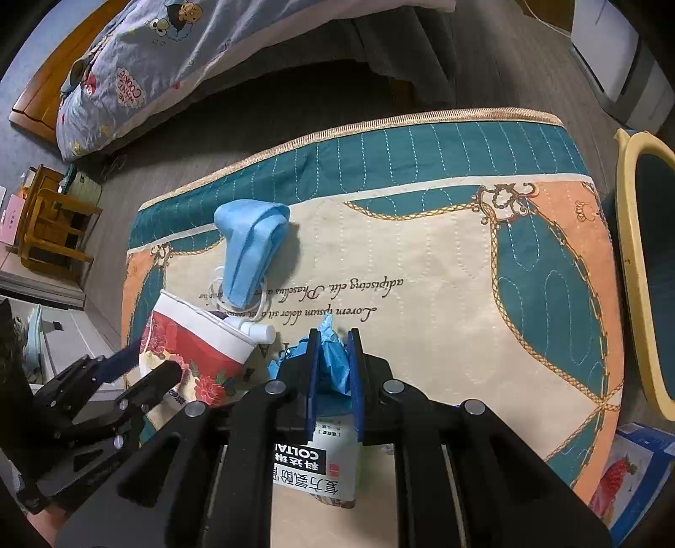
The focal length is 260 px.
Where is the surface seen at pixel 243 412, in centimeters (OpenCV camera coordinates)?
(-2.5, 3.8, 6.1)

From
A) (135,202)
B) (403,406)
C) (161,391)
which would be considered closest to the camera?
(403,406)

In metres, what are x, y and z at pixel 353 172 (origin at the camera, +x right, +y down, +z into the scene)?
(0.015, -0.078, 0.183)

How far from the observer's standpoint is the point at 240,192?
8.11 inches

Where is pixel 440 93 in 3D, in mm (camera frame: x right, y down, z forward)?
(201, -345, 370)

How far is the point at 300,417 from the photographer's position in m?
0.065

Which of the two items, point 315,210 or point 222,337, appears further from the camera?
point 315,210

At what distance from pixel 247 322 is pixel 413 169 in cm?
16.0

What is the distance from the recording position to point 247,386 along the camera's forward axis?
0.593ft

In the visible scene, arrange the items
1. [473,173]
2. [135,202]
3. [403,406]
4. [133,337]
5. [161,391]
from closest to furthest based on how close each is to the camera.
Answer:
[403,406], [161,391], [473,173], [133,337], [135,202]

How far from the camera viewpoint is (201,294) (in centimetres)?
21.3

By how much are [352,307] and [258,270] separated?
0.068 metres

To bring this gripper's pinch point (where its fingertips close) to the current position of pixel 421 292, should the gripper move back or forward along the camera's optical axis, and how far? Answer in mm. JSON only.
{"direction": "forward", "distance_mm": 24}

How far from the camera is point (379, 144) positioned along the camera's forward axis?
0.179m

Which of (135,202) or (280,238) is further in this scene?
(135,202)

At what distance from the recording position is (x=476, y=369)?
13.1cm

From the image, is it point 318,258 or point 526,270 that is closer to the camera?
point 526,270

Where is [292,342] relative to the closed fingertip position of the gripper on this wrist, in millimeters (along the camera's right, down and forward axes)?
(-30, 10, 47)

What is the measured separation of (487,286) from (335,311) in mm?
99

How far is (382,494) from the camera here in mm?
129

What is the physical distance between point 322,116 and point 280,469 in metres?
0.622

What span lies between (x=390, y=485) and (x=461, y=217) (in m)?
0.186

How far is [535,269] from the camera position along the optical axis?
127 millimetres

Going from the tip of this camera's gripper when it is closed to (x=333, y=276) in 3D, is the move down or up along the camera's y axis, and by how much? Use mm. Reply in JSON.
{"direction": "up", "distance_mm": 36}

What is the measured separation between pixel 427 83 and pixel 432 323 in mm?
437

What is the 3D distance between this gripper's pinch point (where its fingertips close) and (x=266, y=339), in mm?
61

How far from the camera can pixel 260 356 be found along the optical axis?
18.2 centimetres
